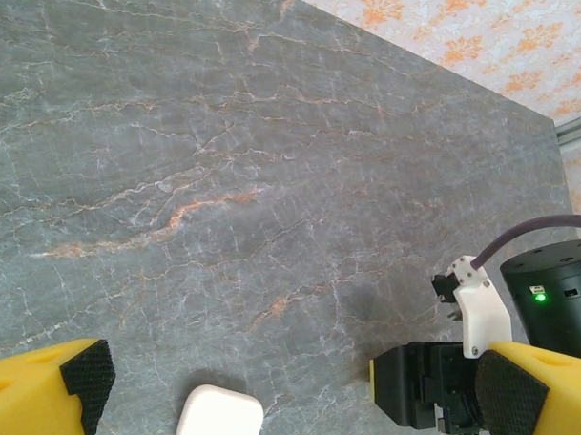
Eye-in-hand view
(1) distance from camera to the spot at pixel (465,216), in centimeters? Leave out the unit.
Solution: 48.1
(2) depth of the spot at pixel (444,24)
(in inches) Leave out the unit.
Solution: 18.3
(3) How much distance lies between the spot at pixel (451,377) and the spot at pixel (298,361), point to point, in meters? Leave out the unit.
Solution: 0.122
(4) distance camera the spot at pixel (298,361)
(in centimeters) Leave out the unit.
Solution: 32.1
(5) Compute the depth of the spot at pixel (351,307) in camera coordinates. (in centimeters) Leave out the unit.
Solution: 36.0
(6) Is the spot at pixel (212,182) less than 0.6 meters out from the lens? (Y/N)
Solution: Y
